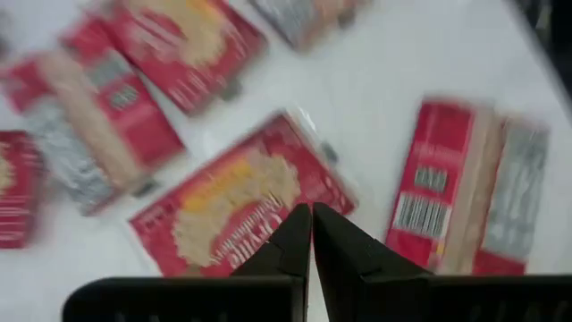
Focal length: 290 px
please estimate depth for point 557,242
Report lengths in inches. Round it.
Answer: Maybe 9 inches.
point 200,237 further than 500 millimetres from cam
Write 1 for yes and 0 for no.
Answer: 0
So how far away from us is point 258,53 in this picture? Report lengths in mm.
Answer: Roughly 271 millimetres from the viewpoint.
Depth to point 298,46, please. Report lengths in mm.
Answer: 268 millimetres or so.
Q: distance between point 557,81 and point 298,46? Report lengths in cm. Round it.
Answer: Straight line: 23 centimetres.
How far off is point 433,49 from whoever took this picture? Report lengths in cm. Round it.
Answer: Maybe 26 centimetres.
